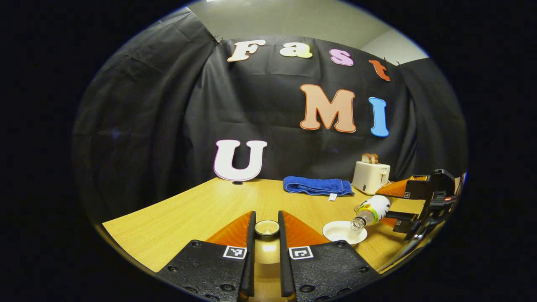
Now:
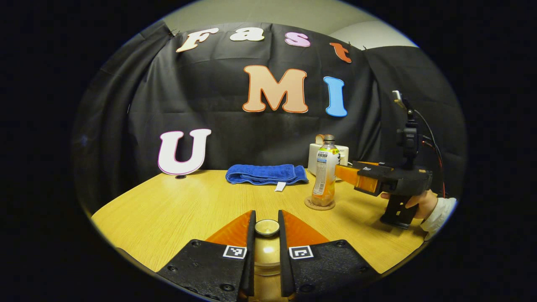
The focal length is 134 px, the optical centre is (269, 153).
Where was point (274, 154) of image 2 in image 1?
[324, 169]
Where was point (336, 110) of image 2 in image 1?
[380, 130]
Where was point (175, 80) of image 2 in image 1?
[231, 91]
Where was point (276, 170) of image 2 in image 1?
[327, 183]
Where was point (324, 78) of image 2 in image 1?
[369, 98]
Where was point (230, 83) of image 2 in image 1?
[286, 99]
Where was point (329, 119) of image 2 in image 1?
[373, 139]
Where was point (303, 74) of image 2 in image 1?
[352, 94]
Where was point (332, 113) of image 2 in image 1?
[376, 133]
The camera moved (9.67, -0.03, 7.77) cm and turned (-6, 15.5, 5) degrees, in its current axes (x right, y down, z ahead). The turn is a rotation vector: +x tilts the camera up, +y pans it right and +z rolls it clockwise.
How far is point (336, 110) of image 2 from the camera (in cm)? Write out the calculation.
Same point in image 1: (380, 130)
Lens distortion: too large to triangulate
Estimated depth: about 75.2 cm
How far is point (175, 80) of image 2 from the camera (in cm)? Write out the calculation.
Same point in image 1: (231, 91)
Lens distortion: too large to triangulate
Estimated depth: about 60.3 cm
